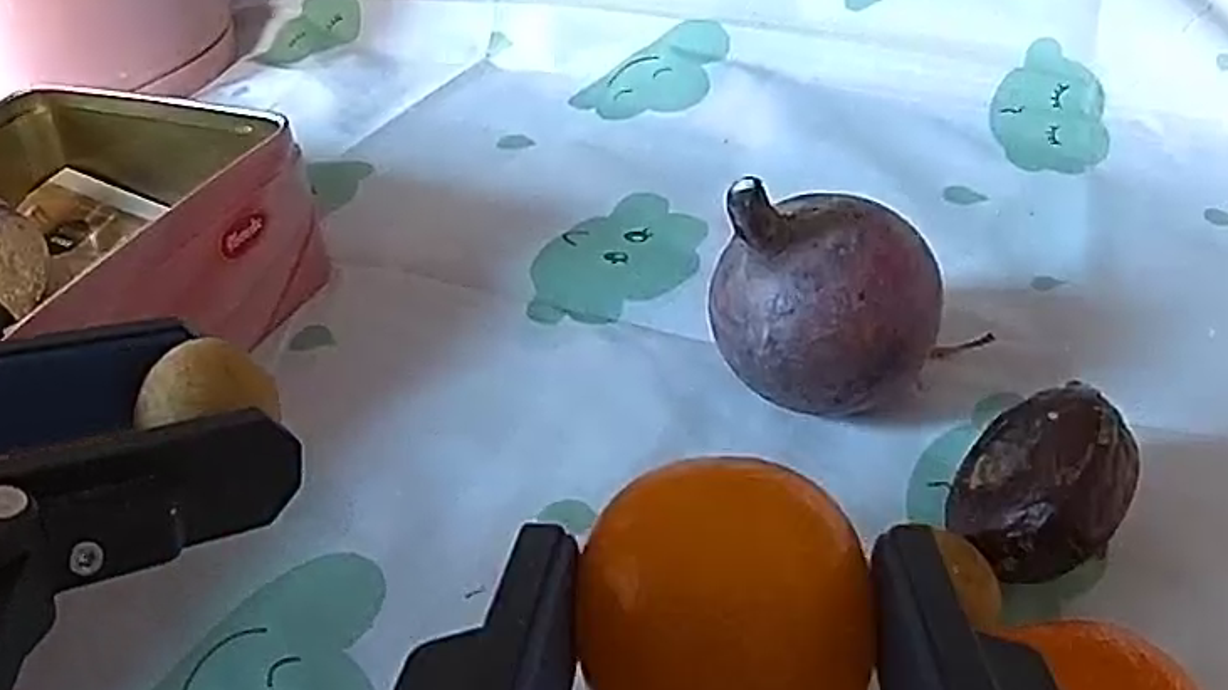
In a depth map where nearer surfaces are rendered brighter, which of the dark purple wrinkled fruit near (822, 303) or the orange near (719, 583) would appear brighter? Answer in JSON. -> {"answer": "the orange"}
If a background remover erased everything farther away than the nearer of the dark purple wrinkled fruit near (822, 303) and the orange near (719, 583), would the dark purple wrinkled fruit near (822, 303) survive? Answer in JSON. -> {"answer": "no"}
